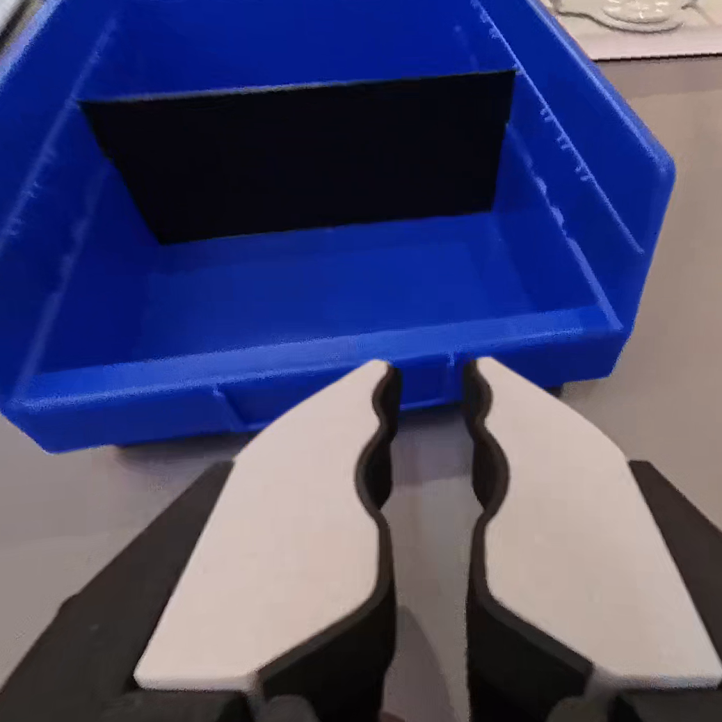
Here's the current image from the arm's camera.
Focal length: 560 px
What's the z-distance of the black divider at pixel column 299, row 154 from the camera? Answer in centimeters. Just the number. 29
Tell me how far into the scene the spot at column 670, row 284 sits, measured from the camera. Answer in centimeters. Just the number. 27
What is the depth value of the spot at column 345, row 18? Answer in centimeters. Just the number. 37
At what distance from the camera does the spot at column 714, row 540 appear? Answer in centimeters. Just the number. 7
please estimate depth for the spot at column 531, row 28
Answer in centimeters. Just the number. 25
